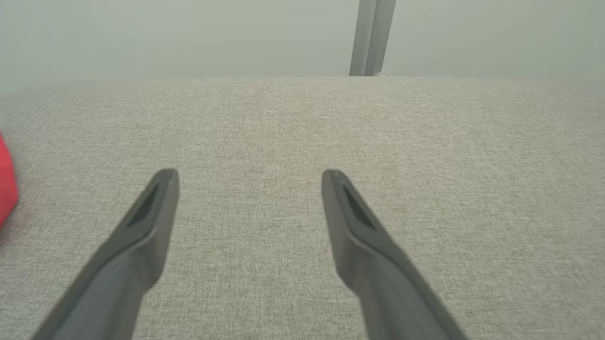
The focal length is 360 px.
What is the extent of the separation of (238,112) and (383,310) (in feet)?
0.894

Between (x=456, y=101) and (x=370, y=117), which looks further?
(x=456, y=101)

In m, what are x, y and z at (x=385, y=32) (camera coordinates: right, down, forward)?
(0.149, -0.253, 0.683)

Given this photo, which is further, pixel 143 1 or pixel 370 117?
pixel 143 1

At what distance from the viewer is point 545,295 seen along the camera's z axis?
206mm

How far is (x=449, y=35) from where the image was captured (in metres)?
0.704

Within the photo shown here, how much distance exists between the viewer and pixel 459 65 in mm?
743

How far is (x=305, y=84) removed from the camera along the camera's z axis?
0.395m

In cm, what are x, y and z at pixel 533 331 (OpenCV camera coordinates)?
(10.9, 7.7, 19.1)

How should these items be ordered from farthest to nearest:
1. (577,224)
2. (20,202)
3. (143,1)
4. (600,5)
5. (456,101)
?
(600,5) → (143,1) → (456,101) → (577,224) → (20,202)

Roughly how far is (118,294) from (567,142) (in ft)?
1.217

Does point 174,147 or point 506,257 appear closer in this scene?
point 506,257

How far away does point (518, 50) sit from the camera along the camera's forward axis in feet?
2.424

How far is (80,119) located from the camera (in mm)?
296

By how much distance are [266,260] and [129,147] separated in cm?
15.0

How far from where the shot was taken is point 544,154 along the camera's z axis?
31.1cm

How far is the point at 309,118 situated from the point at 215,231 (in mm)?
151

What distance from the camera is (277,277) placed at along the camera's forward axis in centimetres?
19.4

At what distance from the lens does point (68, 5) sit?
22.08 inches

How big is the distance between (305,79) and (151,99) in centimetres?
17.3

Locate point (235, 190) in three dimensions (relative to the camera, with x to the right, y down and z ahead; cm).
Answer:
(-4.5, 1.4, 24.0)

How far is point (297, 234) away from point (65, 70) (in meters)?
0.652

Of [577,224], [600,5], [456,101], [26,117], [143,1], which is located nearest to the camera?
[577,224]
